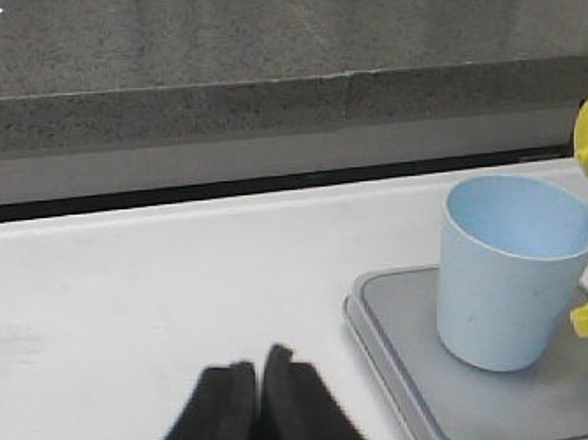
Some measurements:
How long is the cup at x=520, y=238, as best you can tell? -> 10.0cm
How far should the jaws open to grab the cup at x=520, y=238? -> 6.4cm
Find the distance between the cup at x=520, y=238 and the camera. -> 45.6cm
